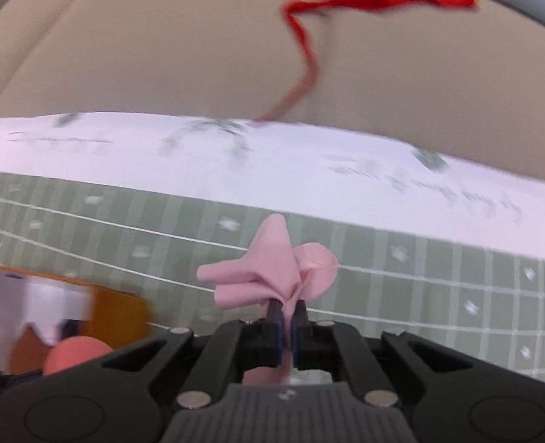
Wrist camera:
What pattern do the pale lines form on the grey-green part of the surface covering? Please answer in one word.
Checked
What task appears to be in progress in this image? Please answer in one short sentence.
The gripper appears to be handling a piece of pink cloth.
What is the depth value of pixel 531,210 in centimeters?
34.1 cm.
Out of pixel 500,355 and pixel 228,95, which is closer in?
Pixel 500,355.
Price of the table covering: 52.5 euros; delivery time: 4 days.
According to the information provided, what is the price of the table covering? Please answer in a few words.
52.5 euros
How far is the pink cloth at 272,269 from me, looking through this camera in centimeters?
14.4 cm.
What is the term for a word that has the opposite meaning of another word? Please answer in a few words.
An antonym
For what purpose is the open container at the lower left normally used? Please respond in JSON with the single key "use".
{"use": "holding items"}
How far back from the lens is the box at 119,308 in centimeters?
24.2 cm.
